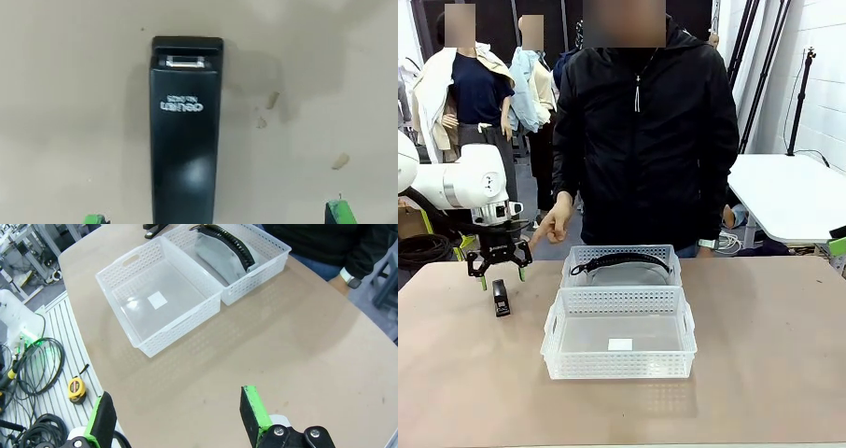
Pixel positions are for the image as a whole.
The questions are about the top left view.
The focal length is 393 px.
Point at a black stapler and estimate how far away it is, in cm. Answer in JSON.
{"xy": [187, 162], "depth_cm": 16.3}
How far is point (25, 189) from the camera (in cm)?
23.7
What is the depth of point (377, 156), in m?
0.213
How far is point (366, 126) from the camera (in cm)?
20.3
